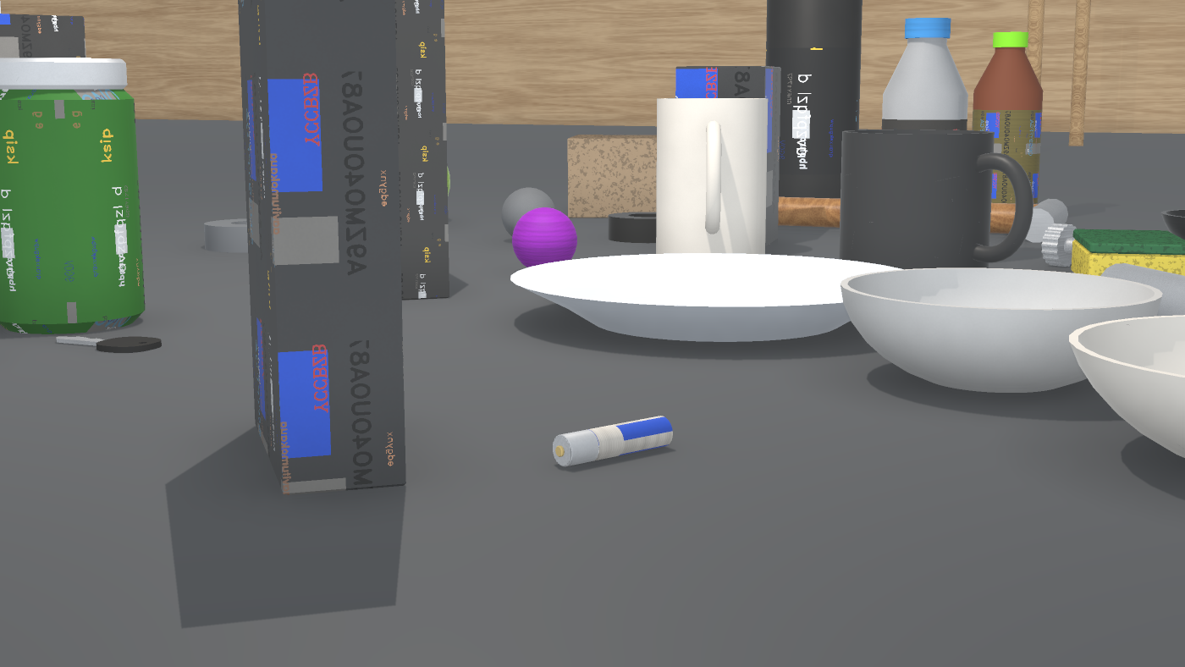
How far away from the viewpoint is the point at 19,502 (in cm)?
43.6

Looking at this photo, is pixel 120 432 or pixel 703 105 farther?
pixel 703 105

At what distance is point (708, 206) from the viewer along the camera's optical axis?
0.98 meters

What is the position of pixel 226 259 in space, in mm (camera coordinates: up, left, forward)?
(53, 260, 1046)

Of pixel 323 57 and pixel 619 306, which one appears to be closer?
pixel 323 57

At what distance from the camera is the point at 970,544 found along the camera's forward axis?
39.5 cm

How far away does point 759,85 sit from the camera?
3.538 feet

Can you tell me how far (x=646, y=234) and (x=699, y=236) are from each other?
0.13 m

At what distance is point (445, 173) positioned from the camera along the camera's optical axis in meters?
0.84

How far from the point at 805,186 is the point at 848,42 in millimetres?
136

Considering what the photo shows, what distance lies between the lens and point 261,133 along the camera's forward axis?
1.476ft

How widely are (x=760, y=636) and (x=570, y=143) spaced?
1058mm

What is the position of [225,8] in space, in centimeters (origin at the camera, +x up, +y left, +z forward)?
(114.5, 129.4, 518.7)

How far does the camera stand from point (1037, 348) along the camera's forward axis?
1.816 feet

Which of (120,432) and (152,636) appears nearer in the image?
(152,636)

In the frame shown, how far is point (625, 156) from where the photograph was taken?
1.35 m

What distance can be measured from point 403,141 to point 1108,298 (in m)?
0.40
